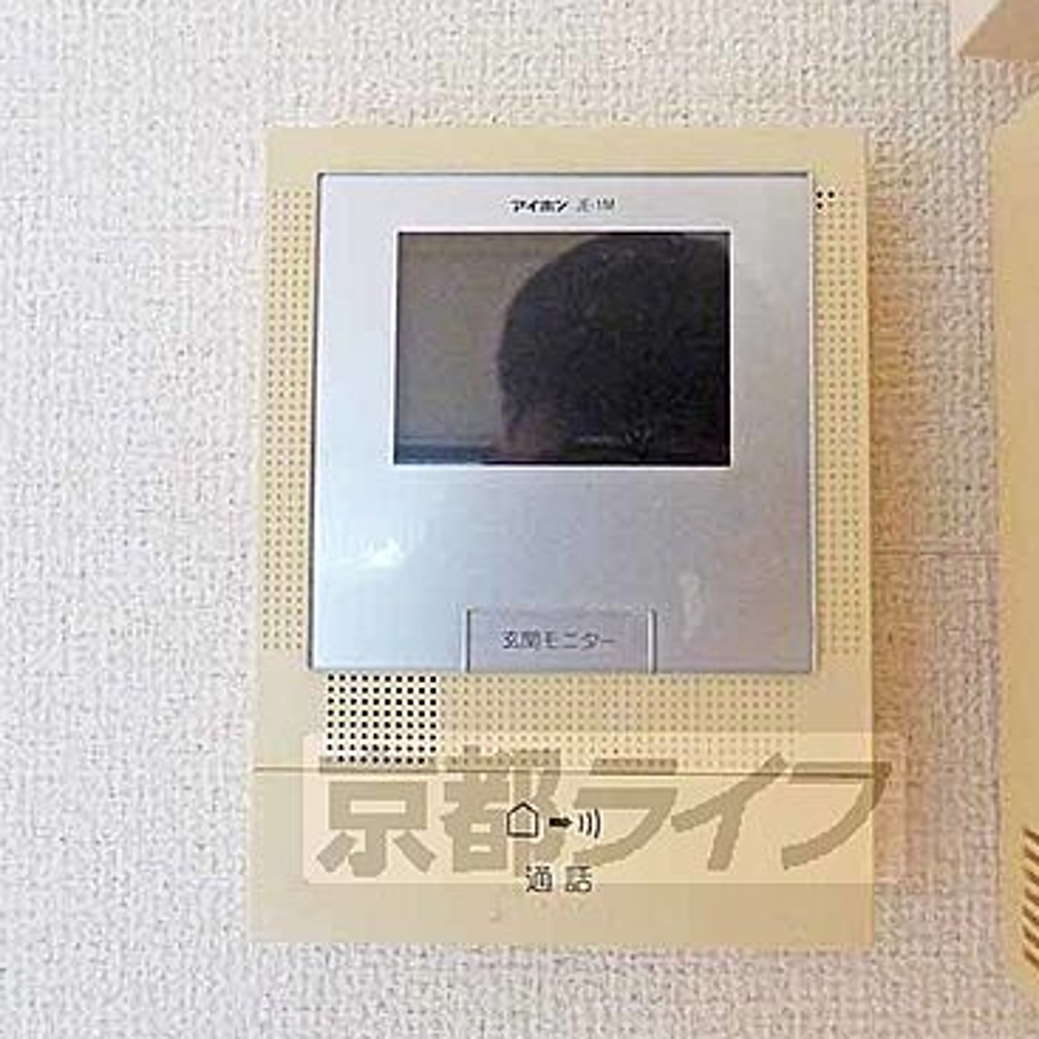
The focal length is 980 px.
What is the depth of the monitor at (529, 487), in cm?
23.9
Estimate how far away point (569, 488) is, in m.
0.224
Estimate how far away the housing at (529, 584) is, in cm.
23.9
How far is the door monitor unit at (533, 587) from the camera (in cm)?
23.9
